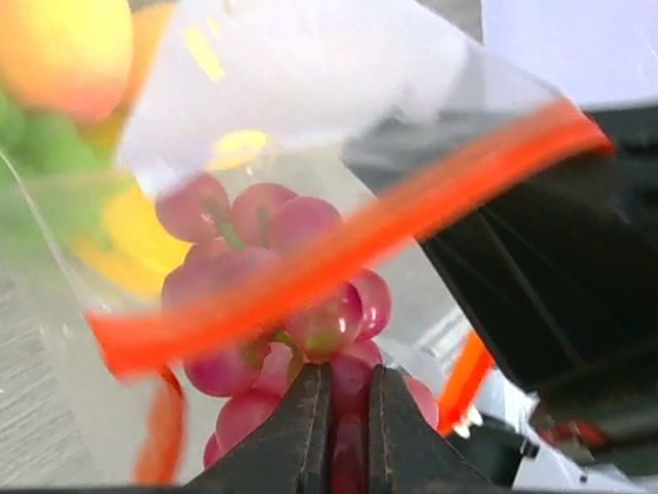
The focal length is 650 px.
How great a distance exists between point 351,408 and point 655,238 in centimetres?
6.3

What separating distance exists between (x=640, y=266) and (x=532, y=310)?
3.6 cm

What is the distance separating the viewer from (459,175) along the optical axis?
0.446 feet

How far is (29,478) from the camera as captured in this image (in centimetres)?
32.8

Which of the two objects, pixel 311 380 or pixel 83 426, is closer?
pixel 311 380

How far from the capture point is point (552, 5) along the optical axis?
0.622m

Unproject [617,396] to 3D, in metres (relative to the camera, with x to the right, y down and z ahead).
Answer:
(0.059, 0.030, 0.128)

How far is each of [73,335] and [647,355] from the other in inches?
11.43

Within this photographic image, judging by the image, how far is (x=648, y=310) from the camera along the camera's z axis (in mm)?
131

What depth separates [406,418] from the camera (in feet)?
0.350

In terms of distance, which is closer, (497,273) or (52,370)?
(497,273)

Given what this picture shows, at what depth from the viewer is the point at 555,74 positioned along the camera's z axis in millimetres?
645

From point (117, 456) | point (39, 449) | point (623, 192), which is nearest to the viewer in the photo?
point (623, 192)

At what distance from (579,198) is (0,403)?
292 millimetres

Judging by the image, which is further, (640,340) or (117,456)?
(117,456)

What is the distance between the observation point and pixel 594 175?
4.95 inches

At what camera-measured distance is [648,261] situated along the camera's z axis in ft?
0.409

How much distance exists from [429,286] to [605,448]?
1.541ft

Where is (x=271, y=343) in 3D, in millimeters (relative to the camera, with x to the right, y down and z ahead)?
(-13, 21, 143)

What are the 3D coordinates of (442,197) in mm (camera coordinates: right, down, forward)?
(23, -10, 135)

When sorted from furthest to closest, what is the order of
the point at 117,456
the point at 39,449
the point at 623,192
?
1. the point at 117,456
2. the point at 39,449
3. the point at 623,192

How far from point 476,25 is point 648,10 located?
149 millimetres

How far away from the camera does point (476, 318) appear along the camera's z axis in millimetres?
166
